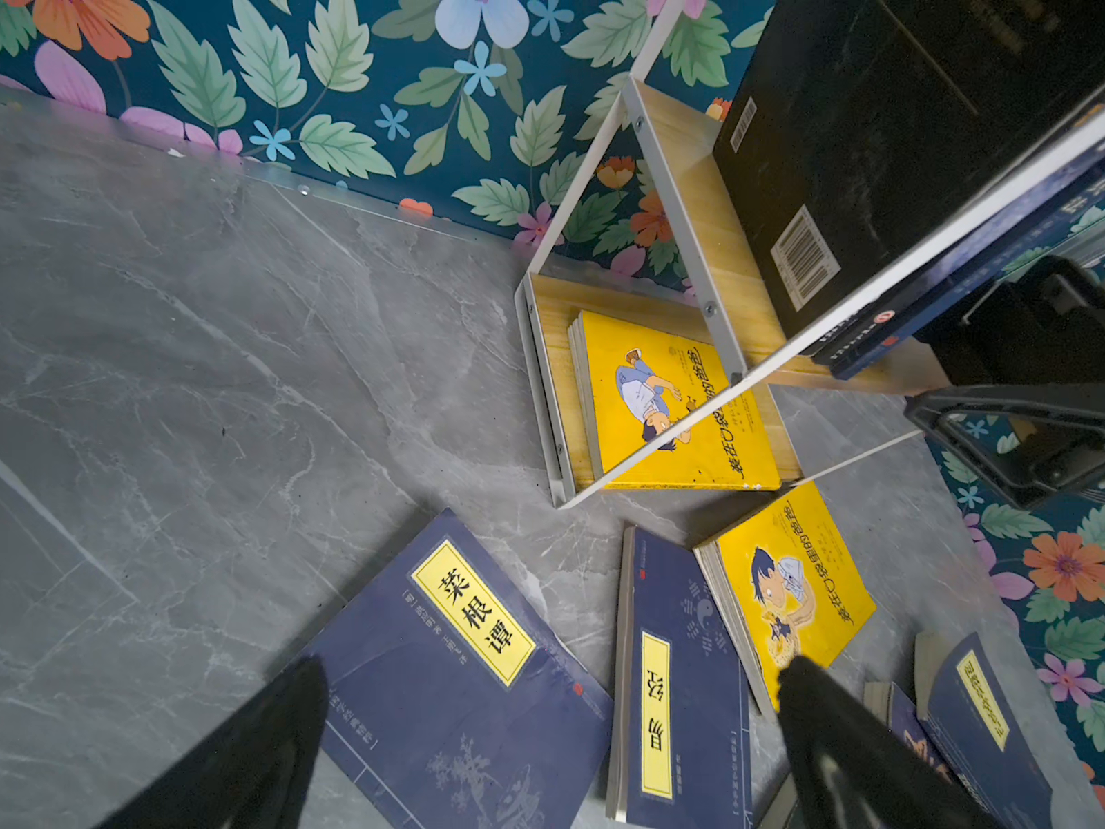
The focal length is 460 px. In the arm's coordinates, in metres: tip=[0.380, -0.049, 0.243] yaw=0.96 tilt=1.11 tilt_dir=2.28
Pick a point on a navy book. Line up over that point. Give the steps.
Navy book: at (469, 712)
Spot straight below the gripper: (376, 729)
Offset right in the picture ~ 0.053 m
Offset up in the picture ~ 0.008 m
Picture right, in the arm's axes = (cos(yaw), sin(yaw)) = (cos(0.96), sin(0.96)) = (0.574, 0.819)
Picture up, in the arm's axes = (-sin(yaw), cos(yaw)) = (-0.819, 0.574)
Move = offset right * picture right + offset up * picture up = 0.053 * (0.574, 0.819) + 0.008 * (-0.819, 0.574) = (0.024, 0.048) m
New position = tip + move = (0.380, -0.049) + (0.024, 0.048) = (0.404, -0.001) m
Length of the move = sqrt(0.024**2 + 0.048**2) = 0.054 m
Already lined up (within 0.02 m)? 0.054 >= 0.02, so no
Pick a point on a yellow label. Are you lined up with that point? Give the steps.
Yellow label: at (447, 579)
Spot straight below the gripper: (376, 729)
Offset right in the picture ~ 0.026 m
Offset up in the picture ~ 0.076 m
Picture right, in the arm's axes = (cos(yaw), sin(yaw)) = (cos(0.96), sin(0.96)) = (0.574, 0.819)
Picture up, in the arm's axes = (-sin(yaw), cos(yaw)) = (-0.819, 0.574)
Move = offset right * picture right + offset up * picture up = 0.026 * (0.574, 0.819) + 0.076 * (-0.819, 0.574) = (-0.047, 0.065) m
New position = tip + move = (0.380, -0.049) + (-0.047, 0.065) = (0.333, 0.016) m
Length of the move = sqrt((-0.047)**2 + 0.065**2) = 0.080 m
Lined up (within 0.02 m)? 0.080 >= 0.02, so no
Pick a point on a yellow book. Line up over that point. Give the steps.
Yellow book: at (645, 372)
Spot straight below the gripper: (376, 729)
Offset right in the picture ~ 0.172 m
Offset up in the picture ~ 0.252 m
Picture right, in the arm's axes = (cos(yaw), sin(yaw)) = (cos(0.96), sin(0.96)) = (0.574, 0.819)
Picture up, in the arm's axes = (-sin(yaw), cos(yaw)) = (-0.819, 0.574)
Move = offset right * picture right + offset up * picture up = 0.172 * (0.574, 0.819) + 0.252 * (-0.819, 0.574) = (-0.108, 0.286) m
New position = tip + move = (0.380, -0.049) + (-0.108, 0.286) = (0.272, 0.237) m
Length of the move = sqrt((-0.108)**2 + 0.286**2) = 0.306 m
Already lined up (within 0.02 m)? 0.306 >= 0.02, so no
